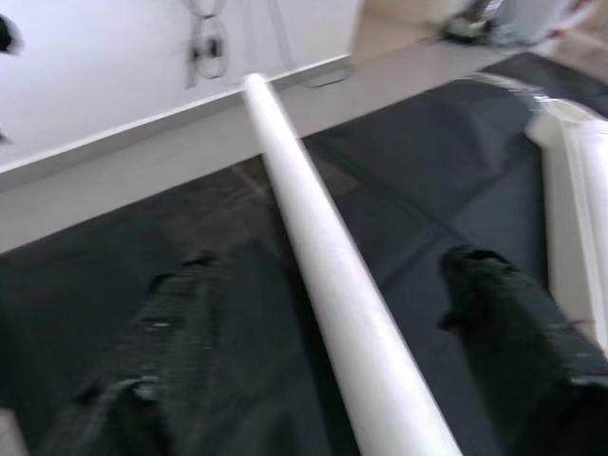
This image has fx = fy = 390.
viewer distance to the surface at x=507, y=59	23.2 in
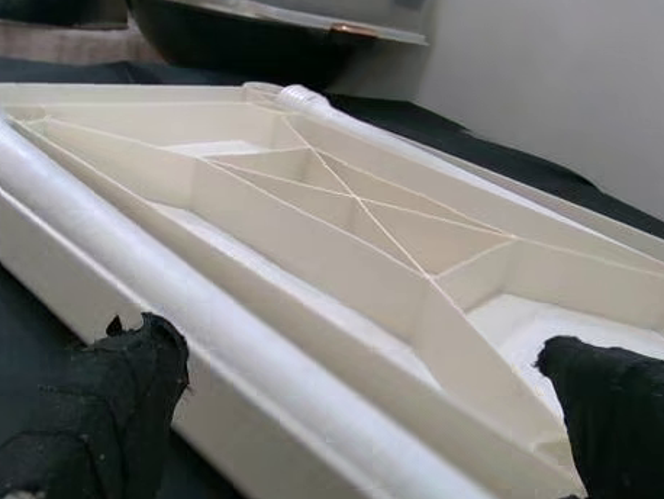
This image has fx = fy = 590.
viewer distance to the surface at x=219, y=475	6.1 in
